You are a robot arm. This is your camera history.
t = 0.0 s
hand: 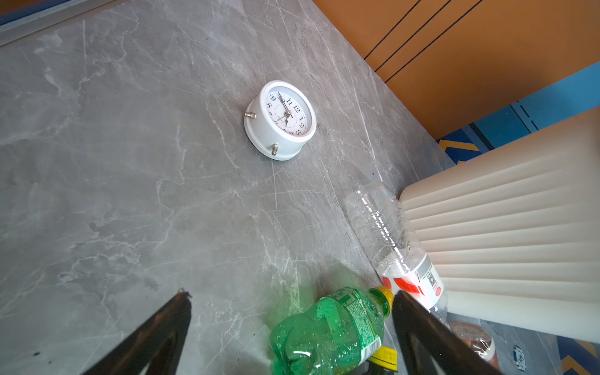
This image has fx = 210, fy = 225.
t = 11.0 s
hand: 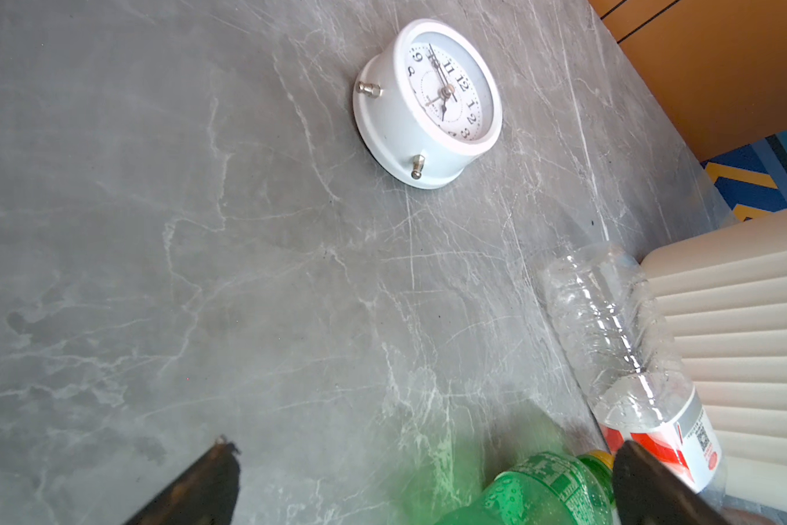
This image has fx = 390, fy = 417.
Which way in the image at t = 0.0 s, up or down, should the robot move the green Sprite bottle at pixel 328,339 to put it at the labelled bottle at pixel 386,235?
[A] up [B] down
A
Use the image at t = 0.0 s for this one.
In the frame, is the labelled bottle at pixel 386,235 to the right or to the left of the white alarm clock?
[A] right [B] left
A
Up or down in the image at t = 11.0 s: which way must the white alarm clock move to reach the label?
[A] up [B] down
B
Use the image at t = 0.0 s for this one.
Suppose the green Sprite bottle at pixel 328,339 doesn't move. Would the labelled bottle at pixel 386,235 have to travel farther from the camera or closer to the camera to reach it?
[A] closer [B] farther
A
